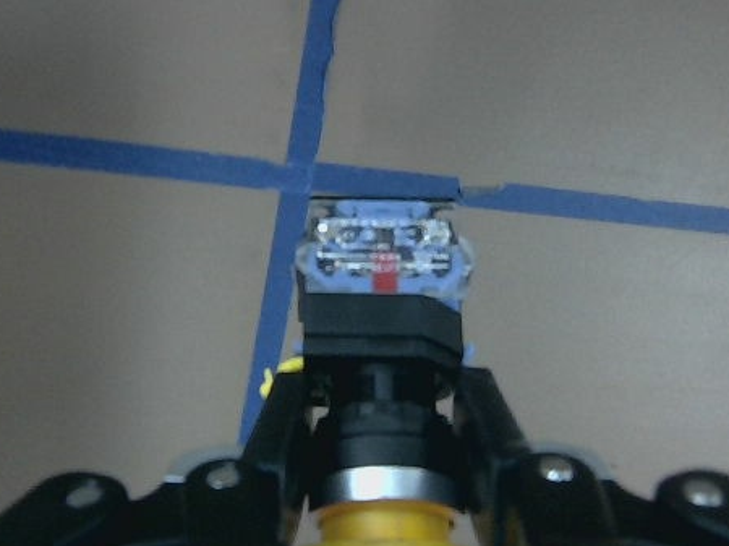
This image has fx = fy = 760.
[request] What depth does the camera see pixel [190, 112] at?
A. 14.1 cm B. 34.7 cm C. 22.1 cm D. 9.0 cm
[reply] C.
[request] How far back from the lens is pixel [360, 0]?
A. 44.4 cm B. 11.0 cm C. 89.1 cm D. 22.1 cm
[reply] D.
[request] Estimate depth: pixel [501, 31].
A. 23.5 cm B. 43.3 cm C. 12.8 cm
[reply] A.
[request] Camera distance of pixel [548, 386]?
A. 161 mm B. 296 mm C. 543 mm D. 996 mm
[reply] B.
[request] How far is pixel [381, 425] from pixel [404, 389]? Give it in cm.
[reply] 1.0 cm
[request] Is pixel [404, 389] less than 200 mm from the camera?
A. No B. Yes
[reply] B.
